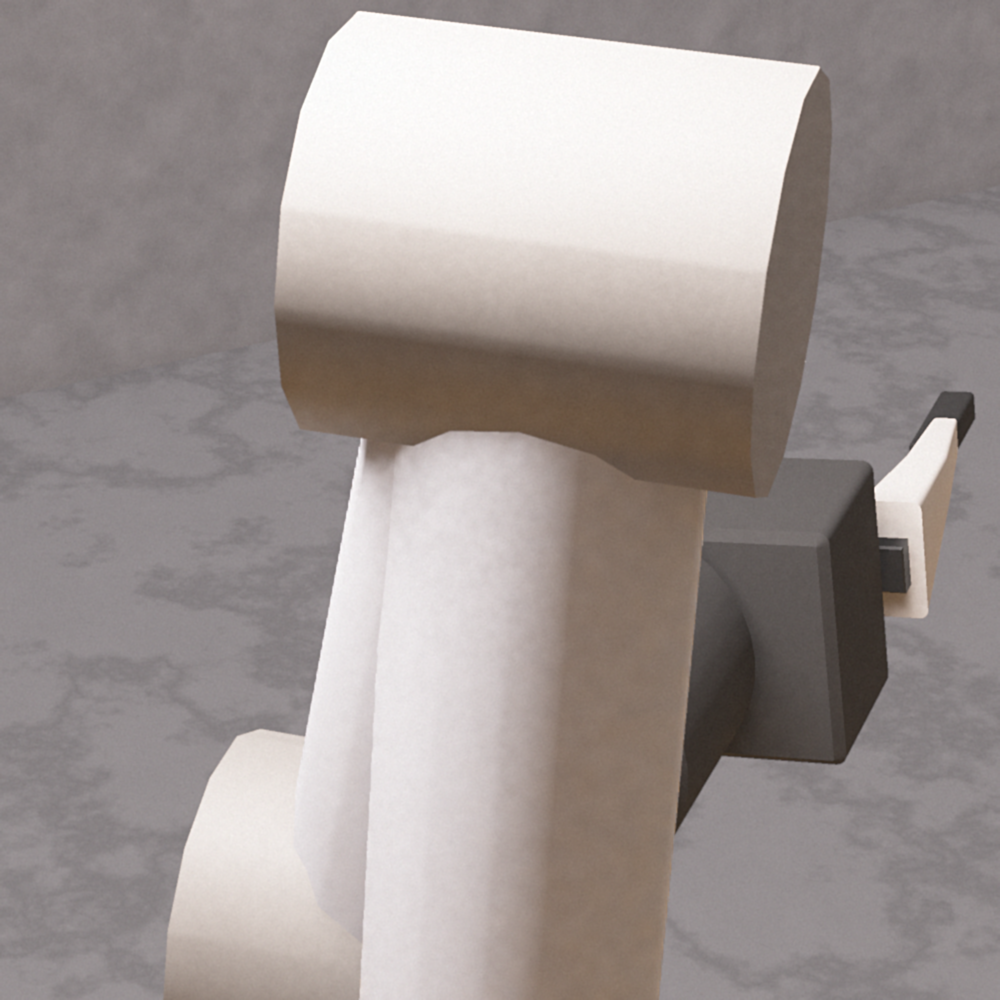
Prompt: How far away does the spot at pixel column 133, row 447 sit from the point where this was shot? Reply in plain English.
Response: Estimated at 3.26 m.

Prompt: Has the spot at pixel column 499, row 591 got more than 0.98 m of space between it and the camera? True or false?
Response: False.

Prompt: Is the spot at pixel column 114, row 317 nearer than 1.5 m to the camera or not? True or false?
Response: False.

Prompt: How much larger is the depth of the spot at pixel column 75, row 44 than that of the spot at pixel column 607, row 972? Reply in plain English.
Response: By about 2.72 m.

Prompt: For this image, is the spot at pixel column 951, row 875 less than 4.7 m away from the camera? True or false?
Response: True.

Prompt: need distance the spot at pixel column 133, row 447 to the spot at pixel column 499, row 591
Reply in plain English.
Response: I get 2.82 m.

Prompt: i need the depth for the spot at pixel column 708, row 583
Reply in plain English.
Response: The depth is 0.65 m.

